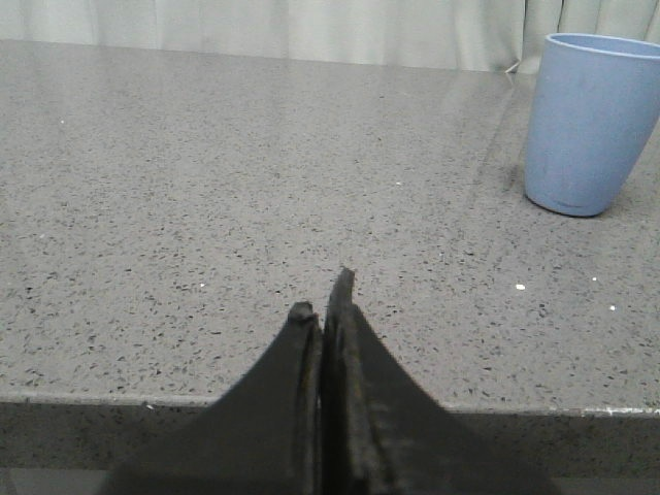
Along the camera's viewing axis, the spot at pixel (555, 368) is 21.1 centimetres out.
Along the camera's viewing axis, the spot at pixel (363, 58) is 76.1 centimetres out.
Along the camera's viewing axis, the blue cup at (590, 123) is 30.3 centimetres out.
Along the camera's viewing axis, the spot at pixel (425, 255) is 28.5 centimetres out.
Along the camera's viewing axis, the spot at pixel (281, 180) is 36.3 centimetres out.
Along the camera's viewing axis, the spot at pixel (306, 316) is 11.1 centimetres out.
